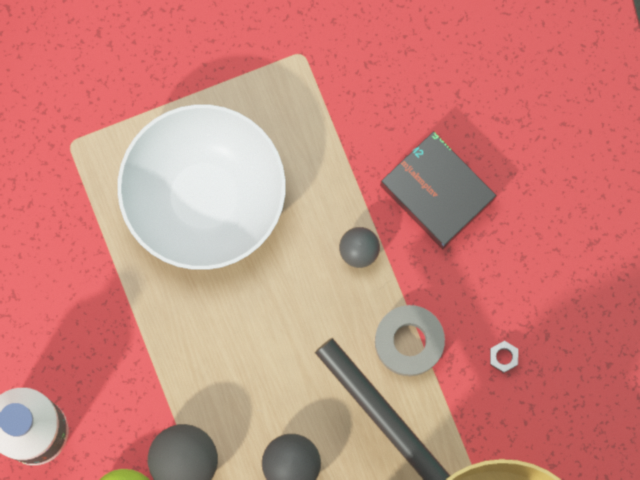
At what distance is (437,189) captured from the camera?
2.159 metres

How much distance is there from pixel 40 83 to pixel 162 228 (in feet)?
0.629

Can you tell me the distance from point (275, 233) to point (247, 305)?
0.248 feet

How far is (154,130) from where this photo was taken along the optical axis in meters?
2.153

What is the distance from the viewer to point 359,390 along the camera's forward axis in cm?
203.9

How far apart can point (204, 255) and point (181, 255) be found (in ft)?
0.074

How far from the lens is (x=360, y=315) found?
2.167m

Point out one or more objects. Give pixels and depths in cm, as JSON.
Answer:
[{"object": "bowl", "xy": [201, 187], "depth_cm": 218.2}]

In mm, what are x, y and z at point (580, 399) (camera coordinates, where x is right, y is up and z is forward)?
(251, -154, 2155)

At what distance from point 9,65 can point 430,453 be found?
57.0 cm

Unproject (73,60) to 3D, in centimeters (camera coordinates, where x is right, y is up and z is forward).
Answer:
(-24.3, 17.7, 220.7)

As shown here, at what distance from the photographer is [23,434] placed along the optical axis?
2.012m

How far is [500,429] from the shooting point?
2.150m

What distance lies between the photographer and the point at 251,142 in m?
2.164

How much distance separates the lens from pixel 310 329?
85.22 inches
